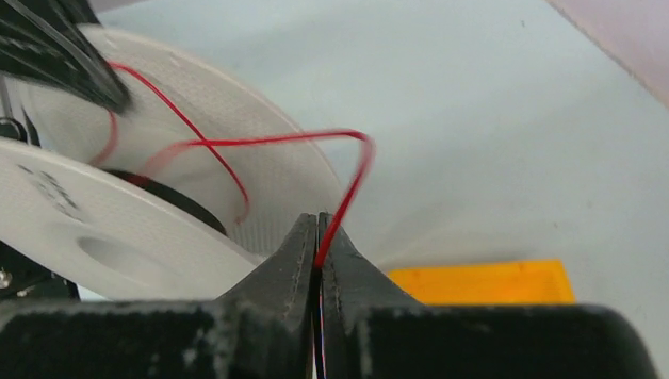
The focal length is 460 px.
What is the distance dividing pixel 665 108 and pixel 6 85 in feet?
2.654

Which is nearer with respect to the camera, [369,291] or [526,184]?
[369,291]

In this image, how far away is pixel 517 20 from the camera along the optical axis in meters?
0.643

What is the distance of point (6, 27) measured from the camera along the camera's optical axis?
18.1cm

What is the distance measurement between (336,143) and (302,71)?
114 millimetres

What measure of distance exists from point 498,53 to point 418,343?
0.641 m

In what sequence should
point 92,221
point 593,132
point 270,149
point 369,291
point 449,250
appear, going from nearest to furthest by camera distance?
point 369,291 → point 92,221 → point 270,149 → point 449,250 → point 593,132

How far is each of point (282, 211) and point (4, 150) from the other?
0.384 feet

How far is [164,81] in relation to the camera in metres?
0.195

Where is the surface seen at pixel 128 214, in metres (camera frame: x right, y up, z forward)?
(-0.076, -0.009, 0.166)

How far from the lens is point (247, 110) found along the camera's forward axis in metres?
0.195

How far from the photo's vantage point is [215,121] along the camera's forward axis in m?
0.205

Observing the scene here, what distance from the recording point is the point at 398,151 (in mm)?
518

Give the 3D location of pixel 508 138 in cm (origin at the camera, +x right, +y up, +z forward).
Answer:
(20.3, 6.0, 53.9)

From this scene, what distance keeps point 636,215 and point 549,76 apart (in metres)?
0.203

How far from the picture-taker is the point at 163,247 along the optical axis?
182 mm

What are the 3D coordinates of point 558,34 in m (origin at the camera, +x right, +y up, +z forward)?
(0.312, 0.217, 0.637)

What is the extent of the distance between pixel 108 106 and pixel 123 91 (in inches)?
0.51

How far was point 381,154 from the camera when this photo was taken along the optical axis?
20.23 inches

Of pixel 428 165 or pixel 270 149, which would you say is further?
pixel 428 165

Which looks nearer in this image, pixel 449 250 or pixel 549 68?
pixel 449 250

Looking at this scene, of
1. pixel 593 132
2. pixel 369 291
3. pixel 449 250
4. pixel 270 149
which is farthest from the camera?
pixel 593 132

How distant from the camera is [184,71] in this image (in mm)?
188
